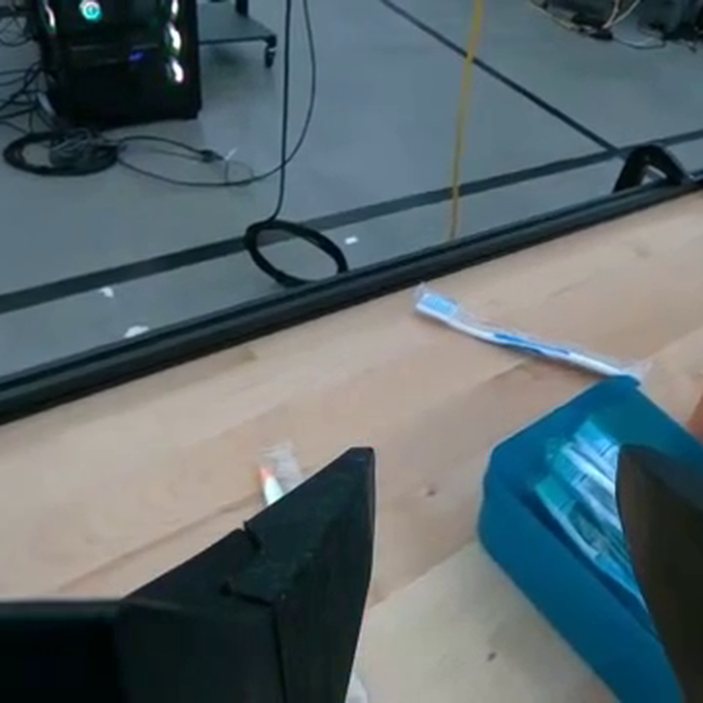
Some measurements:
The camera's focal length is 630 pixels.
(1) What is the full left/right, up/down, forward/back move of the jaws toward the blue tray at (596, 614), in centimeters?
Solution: right by 6.7 centimeters, down by 16.4 centimeters, forward by 14.7 centimeters
